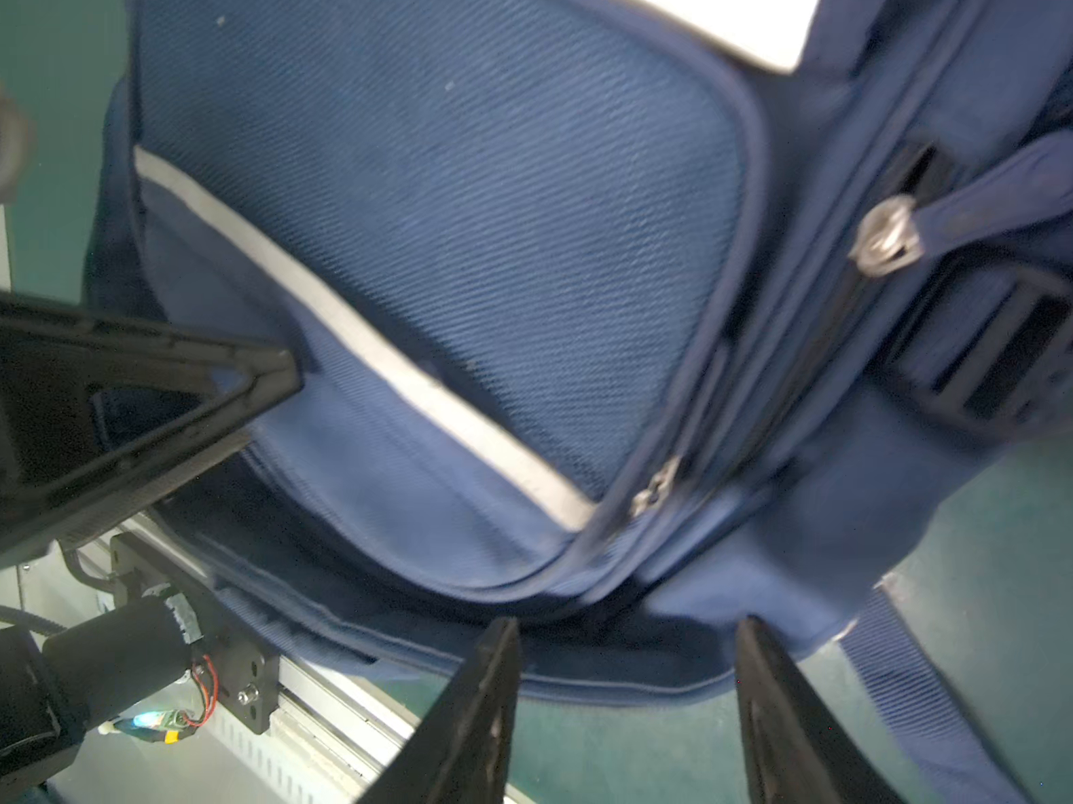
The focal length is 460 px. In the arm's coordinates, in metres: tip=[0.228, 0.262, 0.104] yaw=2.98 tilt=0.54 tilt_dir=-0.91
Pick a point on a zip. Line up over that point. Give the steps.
Zip: at (923, 222)
Spot straight below the gripper: (668, 561)
Offset right in the picture ≈ 0.056 m
Offset up in the picture ≈ 0.083 m
Picture right, in the arm's axes = (cos(yaw), sin(yaw)) = (cos(2.98), sin(2.98)) = (-0.987, 0.161)
Picture up, in the arm's axes = (-sin(yaw), cos(yaw)) = (-0.161, -0.987)
Move = offset right * picture right + offset up * picture up = 0.056 * (-0.987, 0.161) + 0.083 * (-0.161, -0.987) = (-0.069, -0.073) m
Target = tip + move = (0.228, 0.262) + (-0.069, -0.073) = (0.159, 0.189) m
Length of the move = sqrt((-0.069)^2 + (-0.073)^2) = 0.100 m
Lined up before moving (within 0.02 m)? 0.100 >= 0.02, so no
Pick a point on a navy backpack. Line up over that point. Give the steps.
Navy backpack: at (570, 205)
Spot straight below the gripper: (668, 561)
Offset right in the picture ≈ -0.012 m
Offset up in the picture ≈ 0.087 m
Picture right, in the arm's axes = (cos(yaw), sin(yaw)) = (cos(2.98), sin(2.98)) = (-0.987, 0.161)
Picture up, in the arm's axes = (-sin(yaw), cos(yaw)) = (-0.161, -0.987)
Move = offset right * picture right + offset up * picture up = -0.012 * (-0.987, 0.161) + 0.087 * (-0.161, -0.987) = (-0.002, -0.088) m
Target = tip + move = (0.228, 0.262) + (-0.002, -0.088) = (0.226, 0.174) m
Length of the move = sqrt((-0.002)^2 + (-0.088)^2) = 0.088 m
Lined up before moving (within 0.02 m)? 0.088 >= 0.02, so no
